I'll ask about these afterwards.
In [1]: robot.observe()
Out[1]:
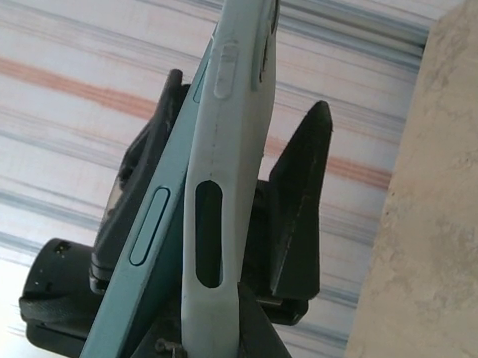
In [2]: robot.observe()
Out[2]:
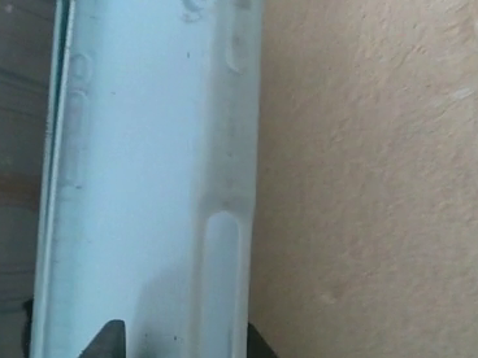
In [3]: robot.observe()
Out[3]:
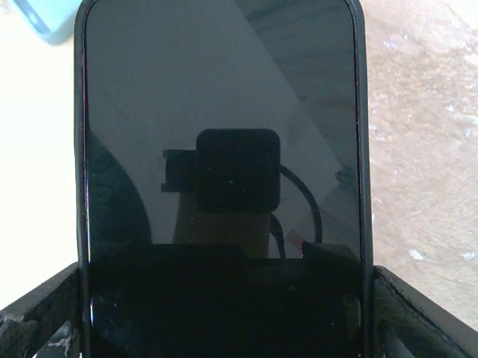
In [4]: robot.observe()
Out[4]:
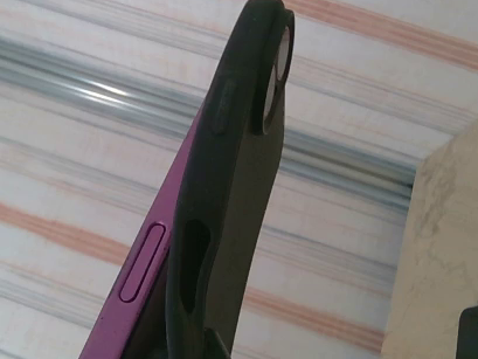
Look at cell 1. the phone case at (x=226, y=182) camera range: 80 mm
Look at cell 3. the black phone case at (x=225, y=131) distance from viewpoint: 89 mm
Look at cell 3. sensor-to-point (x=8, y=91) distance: 230 mm
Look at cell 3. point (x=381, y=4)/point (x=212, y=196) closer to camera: point (x=212, y=196)
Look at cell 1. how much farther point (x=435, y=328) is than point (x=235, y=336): 392 mm
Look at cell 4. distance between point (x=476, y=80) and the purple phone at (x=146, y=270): 555 mm
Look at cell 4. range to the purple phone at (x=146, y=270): 89 mm
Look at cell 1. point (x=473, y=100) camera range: 516 mm
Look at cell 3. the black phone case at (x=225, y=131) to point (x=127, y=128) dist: 25 mm
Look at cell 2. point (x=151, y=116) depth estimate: 106 mm
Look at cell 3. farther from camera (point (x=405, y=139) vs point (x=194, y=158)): point (x=405, y=139)
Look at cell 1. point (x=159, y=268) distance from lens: 90 mm
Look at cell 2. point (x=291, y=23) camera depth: 111 mm
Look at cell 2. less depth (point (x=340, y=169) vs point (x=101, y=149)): point (x=340, y=169)
